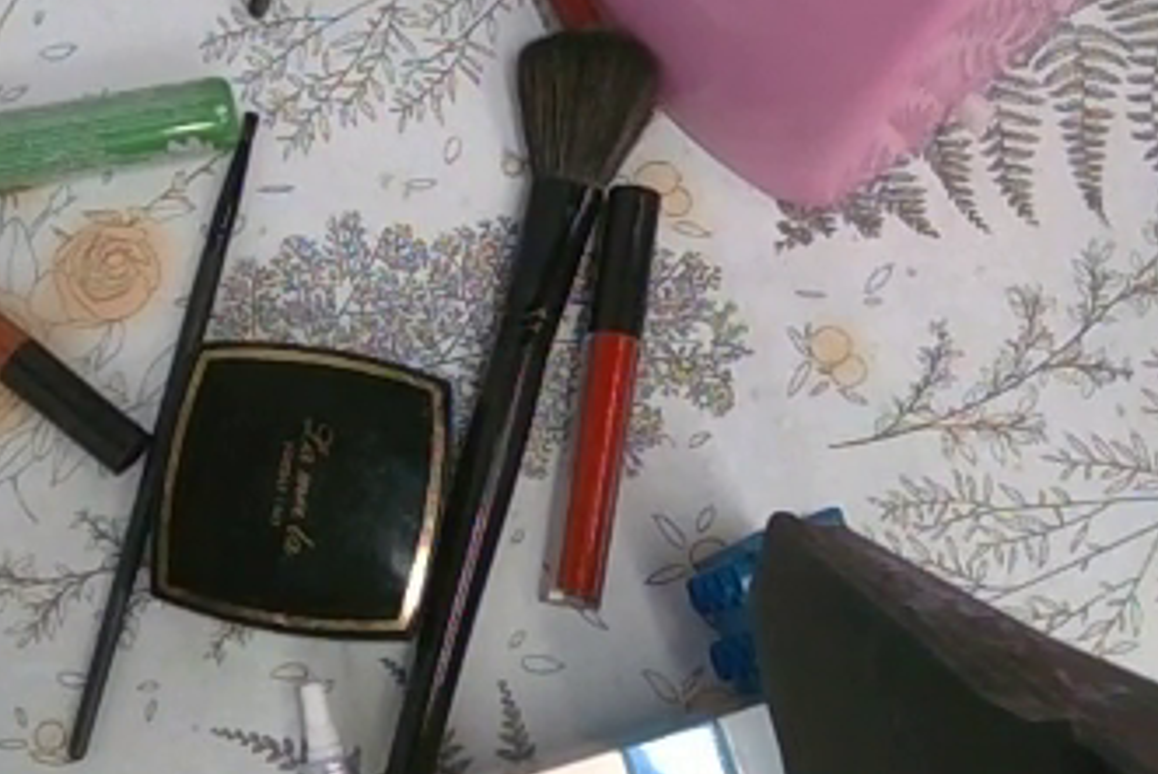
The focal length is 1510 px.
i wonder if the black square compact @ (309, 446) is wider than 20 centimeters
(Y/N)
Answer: N.
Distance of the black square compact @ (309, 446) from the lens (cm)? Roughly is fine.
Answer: I'd estimate 35 centimeters.
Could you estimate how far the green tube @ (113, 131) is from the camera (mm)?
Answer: Roughly 372 millimeters from the viewpoint.
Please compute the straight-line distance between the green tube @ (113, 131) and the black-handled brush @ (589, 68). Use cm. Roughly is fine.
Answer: Roughly 12 centimeters.
